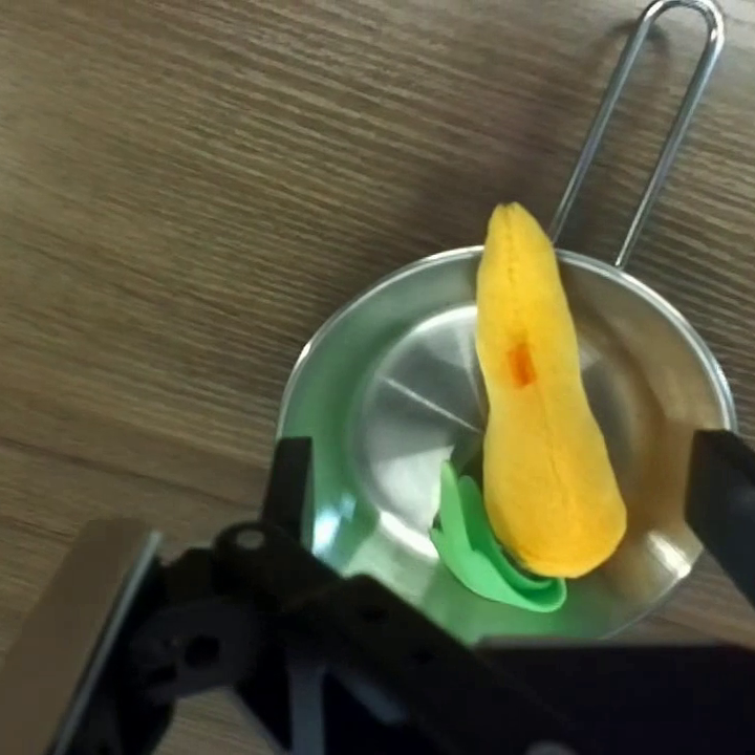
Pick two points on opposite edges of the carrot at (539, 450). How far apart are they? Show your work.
Real span ≈ 9.1 cm
Edges: (484, 249), (575, 578)
Apparent span = √((575 − 484)² + (578 − 249)²) = 341 px
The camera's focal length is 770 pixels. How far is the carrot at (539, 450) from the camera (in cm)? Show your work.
Distance = focal length × real span ÷ apparent span = 770 × 9.1 ÷ 341 = 20.5 cm
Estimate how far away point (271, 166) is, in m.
0.235
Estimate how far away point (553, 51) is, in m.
0.211
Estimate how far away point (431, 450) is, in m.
0.255
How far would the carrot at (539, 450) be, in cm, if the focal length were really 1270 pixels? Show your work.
Distance = focal length × real span ÷ apparent span = 1270 × 9.1 ÷ 341 = 33.9 cm
